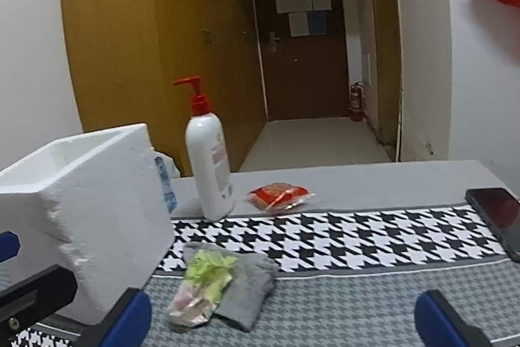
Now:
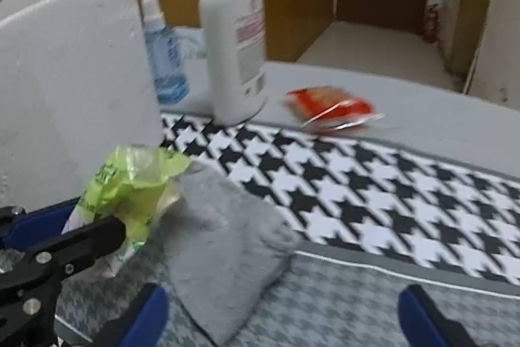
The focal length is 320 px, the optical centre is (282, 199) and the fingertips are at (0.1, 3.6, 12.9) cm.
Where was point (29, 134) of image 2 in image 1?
[107, 232]
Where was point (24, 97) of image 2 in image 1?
[102, 208]
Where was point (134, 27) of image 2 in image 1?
[151, 162]
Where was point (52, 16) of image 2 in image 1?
[109, 157]
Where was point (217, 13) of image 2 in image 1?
[200, 146]
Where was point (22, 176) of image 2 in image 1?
[105, 260]
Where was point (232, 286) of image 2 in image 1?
[248, 294]
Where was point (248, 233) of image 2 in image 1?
[248, 268]
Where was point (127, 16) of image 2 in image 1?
[147, 155]
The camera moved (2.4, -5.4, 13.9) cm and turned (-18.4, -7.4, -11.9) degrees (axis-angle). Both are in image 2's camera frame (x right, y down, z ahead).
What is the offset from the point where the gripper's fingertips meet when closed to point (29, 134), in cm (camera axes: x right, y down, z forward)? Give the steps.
Match in image 1: (107, 232)
Lens distortion: too large to triangulate
Estimated depth ≈ 14.2 cm
Right of the camera ≈ -14.9 cm
Down from the camera ≈ -3.8 cm
From the fingertips = (right, down, depth) - fingertips = (-14.9, -3.8, 14.2) - (0.1, 3.6, 12.9) = (-15.0, -7.4, 1.3) cm
If I closed now, would that point be between the fingertips? no
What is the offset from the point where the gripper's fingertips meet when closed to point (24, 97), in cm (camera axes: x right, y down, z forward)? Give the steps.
Match in image 1: (102, 208)
Lens distortion: too large to triangulate
Estimated depth ≈ 13.0 cm
Right of the camera ≈ -14.7 cm
Down from the camera ≈ -5.8 cm
From the fingertips = (right, down, depth) - fingertips = (-14.7, -5.8, 13.0) - (0.1, 3.6, 12.9) = (-14.8, -9.4, 0.1) cm
If I closed now, would that point be between the fingertips? no
